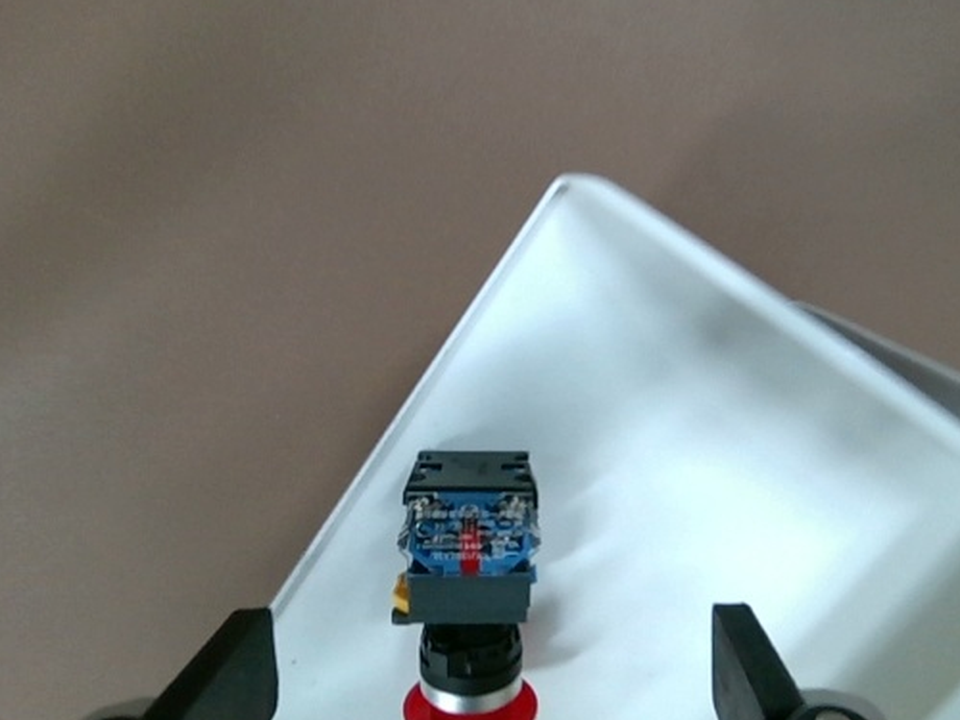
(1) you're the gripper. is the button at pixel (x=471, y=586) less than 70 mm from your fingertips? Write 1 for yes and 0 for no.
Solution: 1
